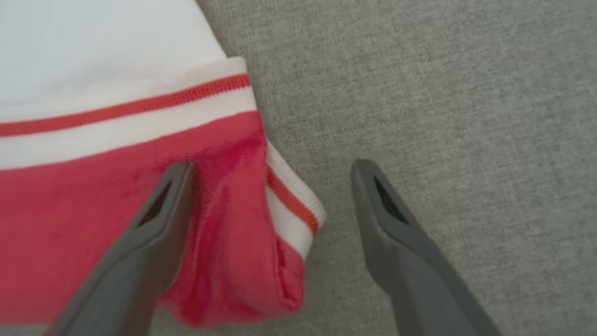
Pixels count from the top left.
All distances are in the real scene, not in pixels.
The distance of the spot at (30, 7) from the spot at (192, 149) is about 3 inches.
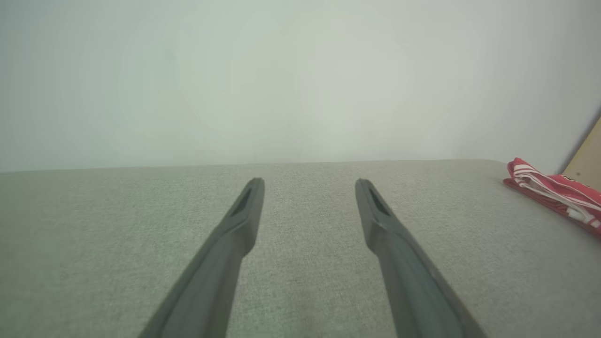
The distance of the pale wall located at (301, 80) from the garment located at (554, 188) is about 18 inches.
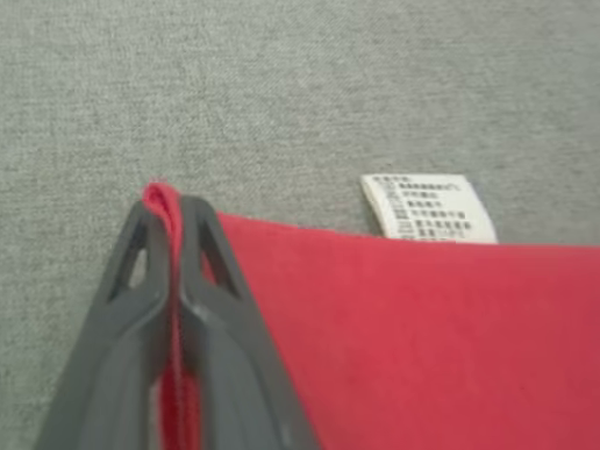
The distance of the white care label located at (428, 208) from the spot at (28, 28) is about 5 inches.
